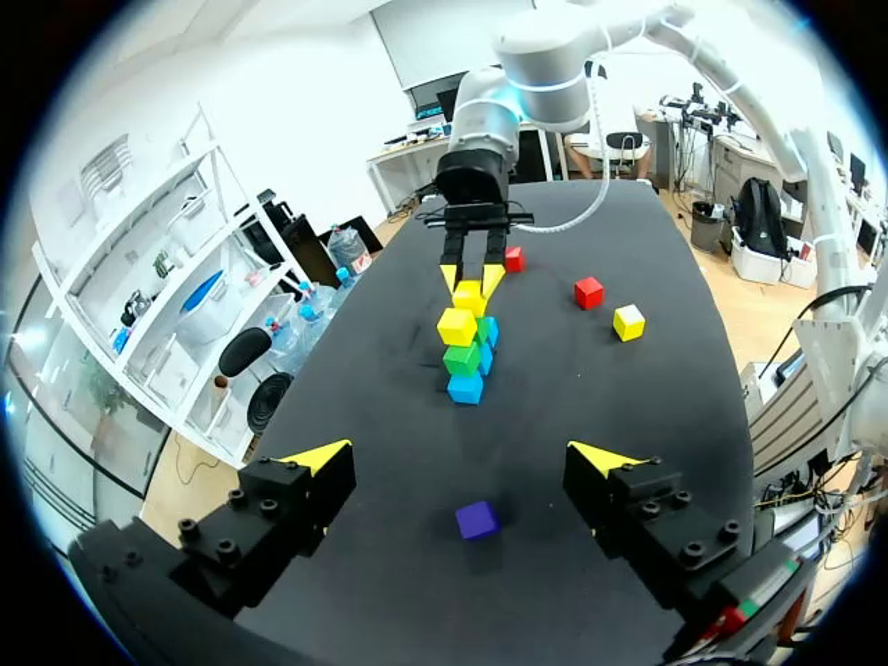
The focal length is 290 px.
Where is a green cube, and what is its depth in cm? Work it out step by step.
Location: (461, 360)
Edge pixels: (444, 358), (480, 358)
Size in the image = 480 - 444 = 36 px
Real size ~ 4.0 cm
Distance from the camera = focal length * real size / size in the image = 290 * 4.0 / 36 = 32.2 cm
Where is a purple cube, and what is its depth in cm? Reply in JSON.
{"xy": [476, 519], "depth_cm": 22.2}
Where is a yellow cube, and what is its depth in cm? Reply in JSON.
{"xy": [627, 318], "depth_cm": 31.2}
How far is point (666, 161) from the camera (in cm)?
180.7
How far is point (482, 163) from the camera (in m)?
0.264
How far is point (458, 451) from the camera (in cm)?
30.4
